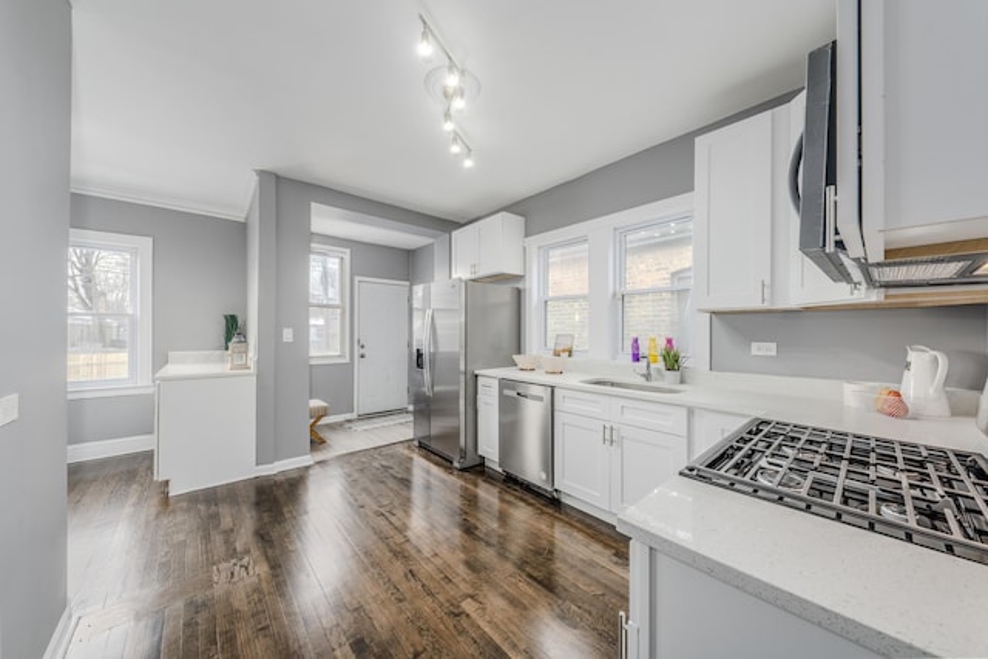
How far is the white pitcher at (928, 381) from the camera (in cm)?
157.6
